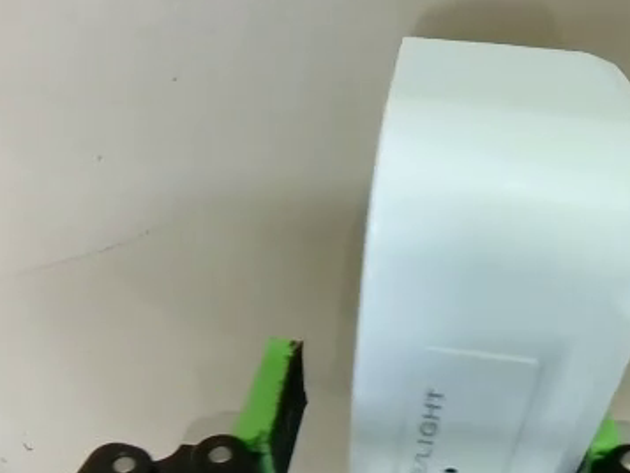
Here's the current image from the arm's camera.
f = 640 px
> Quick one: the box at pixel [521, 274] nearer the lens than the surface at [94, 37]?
Yes.
